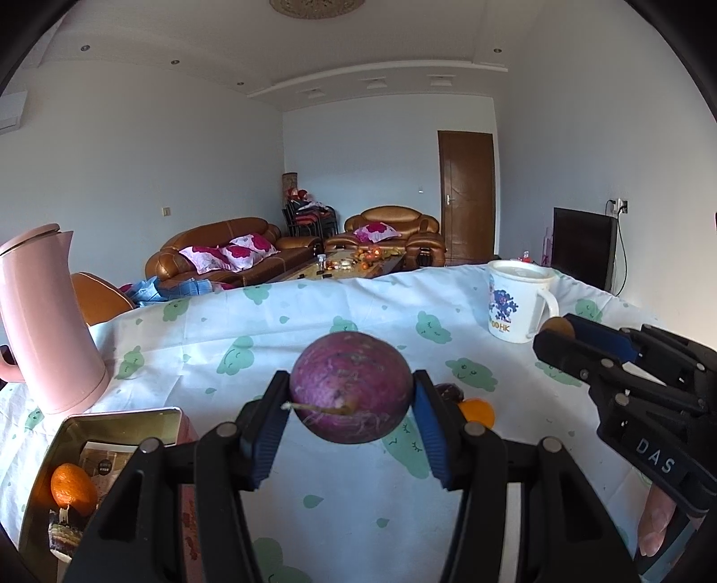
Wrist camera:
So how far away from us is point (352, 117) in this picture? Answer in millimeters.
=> 3675 millimeters
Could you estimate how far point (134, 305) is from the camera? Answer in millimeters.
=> 957 millimeters
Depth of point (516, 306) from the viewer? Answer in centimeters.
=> 30.4 centimeters
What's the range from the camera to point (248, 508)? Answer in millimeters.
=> 140 millimeters
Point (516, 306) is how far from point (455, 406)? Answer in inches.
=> 10.9 inches
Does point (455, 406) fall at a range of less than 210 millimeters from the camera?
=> yes
